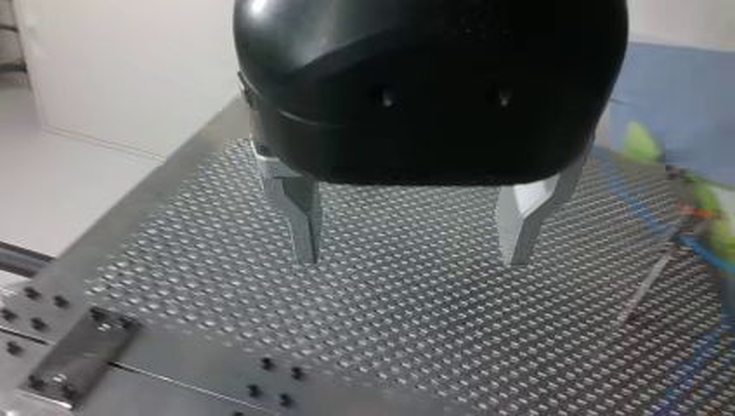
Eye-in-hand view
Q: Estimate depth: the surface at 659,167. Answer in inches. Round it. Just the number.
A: 39
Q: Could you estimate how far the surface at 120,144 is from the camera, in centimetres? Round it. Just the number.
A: 194
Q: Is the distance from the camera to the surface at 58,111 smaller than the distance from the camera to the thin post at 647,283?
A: no
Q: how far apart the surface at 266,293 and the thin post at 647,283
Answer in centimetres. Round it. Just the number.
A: 43
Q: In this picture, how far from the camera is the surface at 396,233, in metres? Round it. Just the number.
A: 0.69
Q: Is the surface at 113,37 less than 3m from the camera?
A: yes
